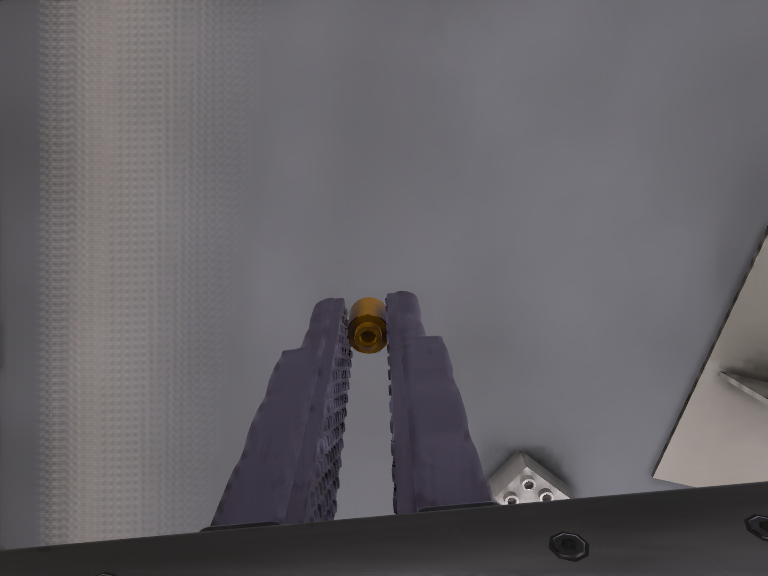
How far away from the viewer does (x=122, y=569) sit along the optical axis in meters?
0.07

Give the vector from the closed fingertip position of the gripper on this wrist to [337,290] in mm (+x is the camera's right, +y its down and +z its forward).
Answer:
(-23, -12, 128)

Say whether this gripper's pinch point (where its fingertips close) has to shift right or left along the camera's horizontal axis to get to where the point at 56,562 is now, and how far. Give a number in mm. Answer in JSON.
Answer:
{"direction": "left", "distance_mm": 38}

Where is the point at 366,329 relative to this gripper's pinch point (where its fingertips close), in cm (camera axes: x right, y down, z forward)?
(0.0, 0.1, -1.5)

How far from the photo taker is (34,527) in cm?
38.6

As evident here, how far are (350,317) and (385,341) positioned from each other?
1.6 centimetres

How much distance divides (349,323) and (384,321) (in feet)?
0.04

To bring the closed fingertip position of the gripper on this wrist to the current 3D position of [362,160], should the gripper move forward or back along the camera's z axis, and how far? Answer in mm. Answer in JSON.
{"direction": "forward", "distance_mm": 105}

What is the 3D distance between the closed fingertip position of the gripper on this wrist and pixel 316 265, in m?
0.13

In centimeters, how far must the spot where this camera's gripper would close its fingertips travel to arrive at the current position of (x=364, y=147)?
13.9

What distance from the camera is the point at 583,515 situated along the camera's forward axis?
2.83 inches

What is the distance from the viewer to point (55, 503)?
380 mm

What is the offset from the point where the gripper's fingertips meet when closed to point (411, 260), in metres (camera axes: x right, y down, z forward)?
(0.022, -0.030, 0.123)

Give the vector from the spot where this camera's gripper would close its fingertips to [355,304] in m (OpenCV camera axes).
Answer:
(-0.005, -0.007, 0.004)

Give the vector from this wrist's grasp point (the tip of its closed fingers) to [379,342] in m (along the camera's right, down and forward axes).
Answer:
(0.004, 0.005, -0.013)

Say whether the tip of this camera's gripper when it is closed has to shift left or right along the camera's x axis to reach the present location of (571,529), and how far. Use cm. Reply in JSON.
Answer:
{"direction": "right", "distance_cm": 2.9}

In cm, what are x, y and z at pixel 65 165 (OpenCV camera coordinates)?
(-18.0, -6.9, 31.1)

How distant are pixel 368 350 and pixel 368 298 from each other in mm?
25

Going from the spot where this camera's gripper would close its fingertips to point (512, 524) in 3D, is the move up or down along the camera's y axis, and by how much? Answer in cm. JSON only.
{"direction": "down", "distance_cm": 1.7}

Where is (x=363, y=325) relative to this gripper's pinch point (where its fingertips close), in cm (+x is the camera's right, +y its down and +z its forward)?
(-0.1, -0.1, -1.4)
